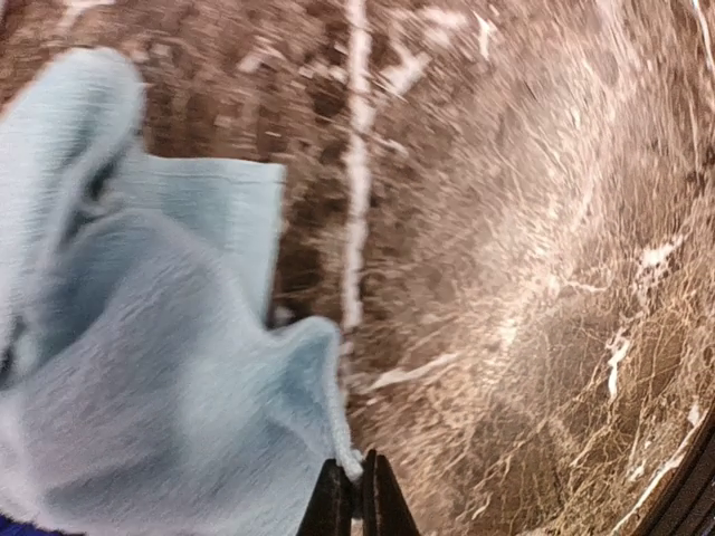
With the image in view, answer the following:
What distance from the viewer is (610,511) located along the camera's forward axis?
0.452 ft

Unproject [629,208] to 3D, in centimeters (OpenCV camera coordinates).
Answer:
(10.9, -2.4, 12.0)

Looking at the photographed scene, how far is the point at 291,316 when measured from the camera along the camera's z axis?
5.32 inches

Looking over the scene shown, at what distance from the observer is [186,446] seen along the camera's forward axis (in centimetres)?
11.5

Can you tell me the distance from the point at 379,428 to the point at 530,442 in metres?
0.06

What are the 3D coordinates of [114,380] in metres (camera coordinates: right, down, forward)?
(-0.073, 0.035, 0.101)

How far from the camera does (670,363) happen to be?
4.95 inches

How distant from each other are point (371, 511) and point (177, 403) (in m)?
0.07

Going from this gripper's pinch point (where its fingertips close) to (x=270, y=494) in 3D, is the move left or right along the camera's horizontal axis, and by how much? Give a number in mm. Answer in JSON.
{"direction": "left", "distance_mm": 31}

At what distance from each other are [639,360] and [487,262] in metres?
0.09

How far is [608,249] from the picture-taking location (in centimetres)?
12.3

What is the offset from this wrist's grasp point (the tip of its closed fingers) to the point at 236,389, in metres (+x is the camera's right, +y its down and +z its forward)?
(-0.039, -0.015, 0.025)

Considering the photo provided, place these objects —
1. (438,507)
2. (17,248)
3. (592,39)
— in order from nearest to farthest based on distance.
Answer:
1. (17,248)
2. (592,39)
3. (438,507)

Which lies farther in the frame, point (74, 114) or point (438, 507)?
point (438, 507)

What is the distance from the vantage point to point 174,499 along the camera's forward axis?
11.5 centimetres

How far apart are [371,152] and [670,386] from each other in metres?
0.17

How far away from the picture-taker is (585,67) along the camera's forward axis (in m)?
0.11

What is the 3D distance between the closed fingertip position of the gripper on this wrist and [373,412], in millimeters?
46

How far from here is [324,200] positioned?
128mm

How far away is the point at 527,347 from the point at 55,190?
0.16 m

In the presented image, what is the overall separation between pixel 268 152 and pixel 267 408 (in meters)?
0.09

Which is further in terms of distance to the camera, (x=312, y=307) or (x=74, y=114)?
(x=312, y=307)

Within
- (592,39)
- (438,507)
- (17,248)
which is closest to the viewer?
(17,248)

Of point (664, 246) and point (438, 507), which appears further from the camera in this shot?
point (438, 507)

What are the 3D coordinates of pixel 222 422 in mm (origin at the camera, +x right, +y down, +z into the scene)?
(-42, 52, 118)

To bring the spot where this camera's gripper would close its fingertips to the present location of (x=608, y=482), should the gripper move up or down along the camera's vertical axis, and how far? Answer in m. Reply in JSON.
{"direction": "down", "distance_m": 0.049}

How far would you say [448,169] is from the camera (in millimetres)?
124
